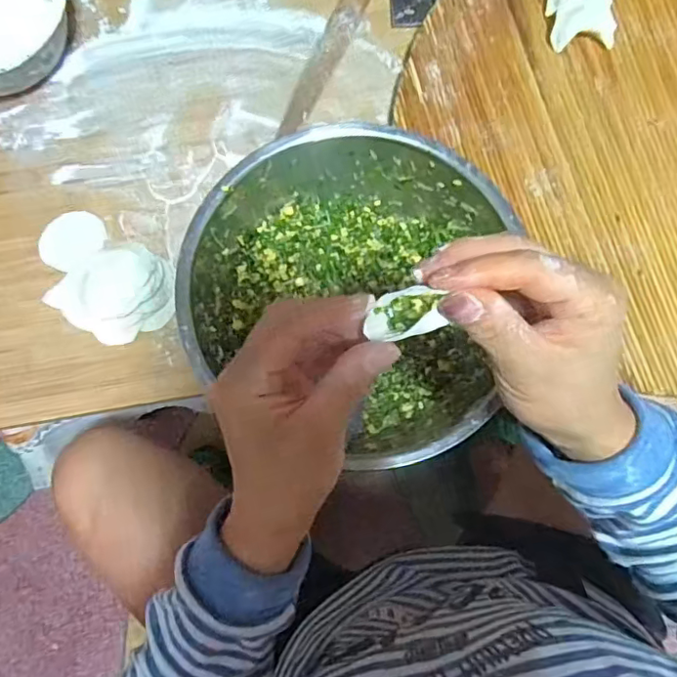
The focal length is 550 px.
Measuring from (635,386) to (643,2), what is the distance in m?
0.350

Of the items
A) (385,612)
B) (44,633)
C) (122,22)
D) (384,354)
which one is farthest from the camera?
(44,633)

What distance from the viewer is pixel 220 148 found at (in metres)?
0.509

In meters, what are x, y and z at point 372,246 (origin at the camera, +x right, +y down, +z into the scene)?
(0.027, -0.076, 0.456)

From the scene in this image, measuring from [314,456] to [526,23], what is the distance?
46.4cm

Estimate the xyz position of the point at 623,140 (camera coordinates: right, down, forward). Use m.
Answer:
(0.250, -0.176, 0.506)

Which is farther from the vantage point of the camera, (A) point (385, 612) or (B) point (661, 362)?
(B) point (661, 362)

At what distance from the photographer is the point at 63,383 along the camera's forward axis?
1.495 ft

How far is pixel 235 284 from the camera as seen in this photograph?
45.1 centimetres

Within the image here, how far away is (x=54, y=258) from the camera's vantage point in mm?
476

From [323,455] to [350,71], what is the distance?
0.411 metres

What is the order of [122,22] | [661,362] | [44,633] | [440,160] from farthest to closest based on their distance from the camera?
1. [44,633]
2. [122,22]
3. [661,362]
4. [440,160]

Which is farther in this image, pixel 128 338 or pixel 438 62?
pixel 438 62

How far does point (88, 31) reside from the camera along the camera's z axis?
52.9 centimetres

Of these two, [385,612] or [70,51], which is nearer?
[385,612]

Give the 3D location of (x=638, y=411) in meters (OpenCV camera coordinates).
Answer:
(0.151, 0.037, 0.292)

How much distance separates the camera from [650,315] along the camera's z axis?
0.483 m

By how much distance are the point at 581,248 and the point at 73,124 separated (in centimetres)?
48.0

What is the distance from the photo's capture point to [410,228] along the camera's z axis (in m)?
0.466

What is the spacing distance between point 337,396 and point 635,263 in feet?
1.171

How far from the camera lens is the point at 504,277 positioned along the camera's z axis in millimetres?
238

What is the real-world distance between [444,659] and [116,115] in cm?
51.4

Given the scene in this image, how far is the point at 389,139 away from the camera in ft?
1.369
